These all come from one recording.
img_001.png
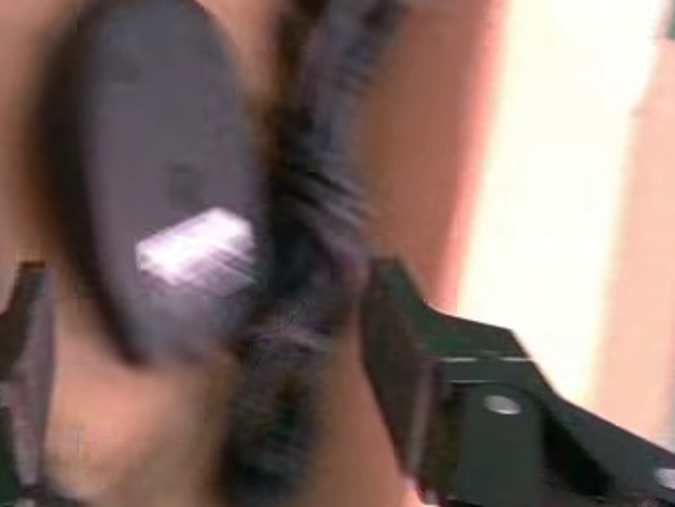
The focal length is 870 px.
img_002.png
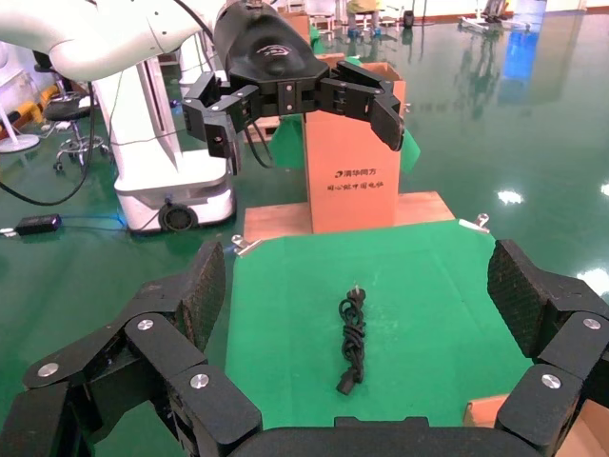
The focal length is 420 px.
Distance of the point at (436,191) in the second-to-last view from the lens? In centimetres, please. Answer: It's 29.1 centimeters away.
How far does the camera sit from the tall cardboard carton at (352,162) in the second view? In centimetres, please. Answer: It's about 87.2 centimeters away.
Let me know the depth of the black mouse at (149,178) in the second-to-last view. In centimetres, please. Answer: 23.5 centimeters.
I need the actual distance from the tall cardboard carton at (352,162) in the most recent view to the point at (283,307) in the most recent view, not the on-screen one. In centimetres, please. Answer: approx 33.3 centimeters
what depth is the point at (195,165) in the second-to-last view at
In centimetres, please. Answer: Approximately 24.8 centimeters.
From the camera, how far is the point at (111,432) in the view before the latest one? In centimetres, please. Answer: Around 24.6 centimeters.
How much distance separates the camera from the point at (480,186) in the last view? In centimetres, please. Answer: 113.3 centimeters or so.
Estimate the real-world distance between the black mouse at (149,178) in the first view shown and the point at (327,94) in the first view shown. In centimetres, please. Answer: My estimate is 7.8 centimeters.
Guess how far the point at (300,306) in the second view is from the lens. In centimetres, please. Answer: Its depth is about 77.2 centimeters.
